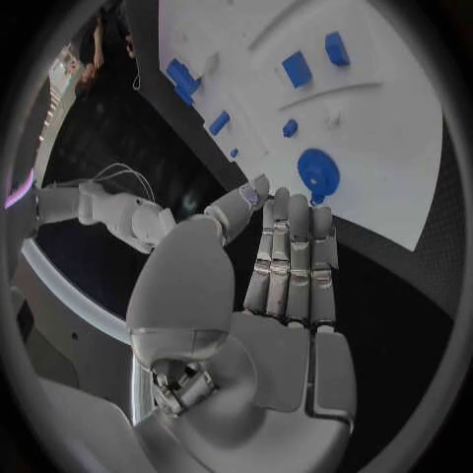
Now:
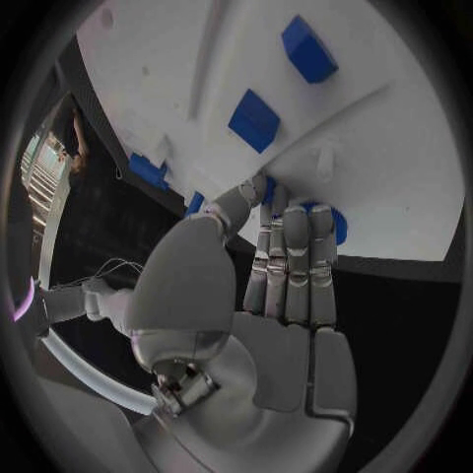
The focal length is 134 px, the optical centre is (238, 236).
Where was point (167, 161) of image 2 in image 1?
[203, 78]
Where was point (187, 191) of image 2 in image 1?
[213, 111]
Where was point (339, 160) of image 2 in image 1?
[342, 119]
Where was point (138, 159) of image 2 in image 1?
[178, 66]
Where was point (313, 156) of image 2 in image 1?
[326, 110]
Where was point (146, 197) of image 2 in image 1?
[158, 115]
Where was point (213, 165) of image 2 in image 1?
[250, 91]
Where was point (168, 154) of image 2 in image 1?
[208, 71]
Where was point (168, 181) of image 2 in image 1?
[195, 99]
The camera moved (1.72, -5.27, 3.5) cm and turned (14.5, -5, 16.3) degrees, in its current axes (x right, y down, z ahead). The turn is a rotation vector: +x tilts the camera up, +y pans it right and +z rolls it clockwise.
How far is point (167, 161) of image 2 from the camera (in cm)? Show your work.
In image 1: (203, 78)
Lens distortion: too large to triangulate
Estimated depth ≈ 17.2 cm
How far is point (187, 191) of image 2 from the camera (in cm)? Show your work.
In image 1: (213, 111)
Lens distortion: too large to triangulate
Estimated depth ≈ 23.3 cm
